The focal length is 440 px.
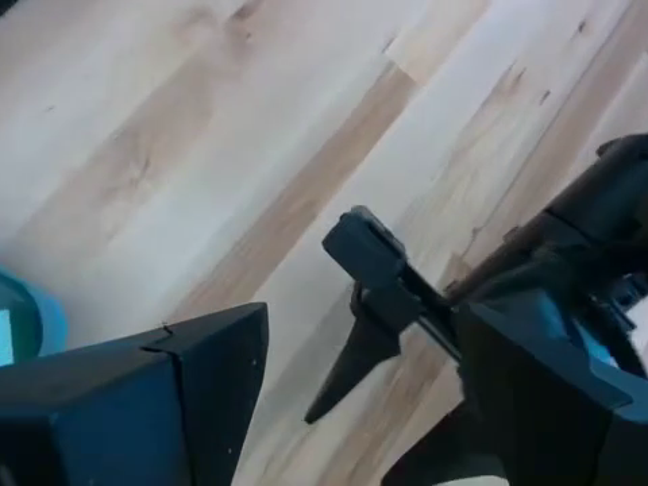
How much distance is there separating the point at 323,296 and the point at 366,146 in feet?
0.360

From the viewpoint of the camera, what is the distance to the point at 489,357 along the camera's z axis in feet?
0.287

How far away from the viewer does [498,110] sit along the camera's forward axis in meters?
0.339

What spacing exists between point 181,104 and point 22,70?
0.312ft

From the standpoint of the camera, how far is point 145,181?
0.272 m

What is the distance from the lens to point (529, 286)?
178 millimetres

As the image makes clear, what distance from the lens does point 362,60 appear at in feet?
1.044

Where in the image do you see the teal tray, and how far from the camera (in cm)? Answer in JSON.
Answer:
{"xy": [41, 315], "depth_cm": 22.8}

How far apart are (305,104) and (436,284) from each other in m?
0.155

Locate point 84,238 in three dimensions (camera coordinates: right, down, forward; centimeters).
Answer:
(-14.3, -0.3, 25.9)

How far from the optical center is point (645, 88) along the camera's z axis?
37.7cm

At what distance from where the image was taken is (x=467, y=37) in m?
0.343

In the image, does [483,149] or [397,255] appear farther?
[483,149]

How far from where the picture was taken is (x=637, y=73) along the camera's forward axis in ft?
1.239

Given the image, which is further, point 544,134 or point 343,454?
point 544,134

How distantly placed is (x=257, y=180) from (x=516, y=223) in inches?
7.65

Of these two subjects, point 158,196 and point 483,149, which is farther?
point 483,149

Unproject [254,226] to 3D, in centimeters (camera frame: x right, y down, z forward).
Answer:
(-4.5, -1.1, 28.3)
